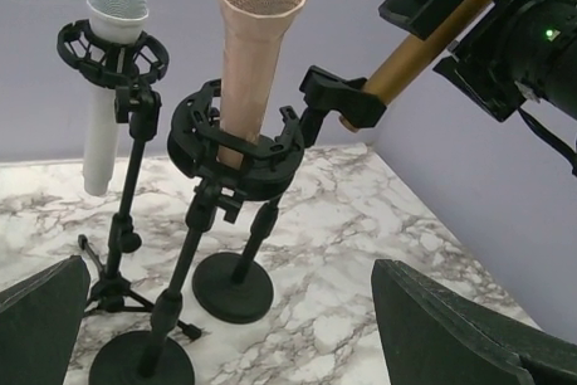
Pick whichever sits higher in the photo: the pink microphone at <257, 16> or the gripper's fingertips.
The pink microphone at <257, 16>.

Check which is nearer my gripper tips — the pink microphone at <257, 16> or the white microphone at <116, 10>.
The pink microphone.

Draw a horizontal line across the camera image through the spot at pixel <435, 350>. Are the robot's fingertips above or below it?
Above.

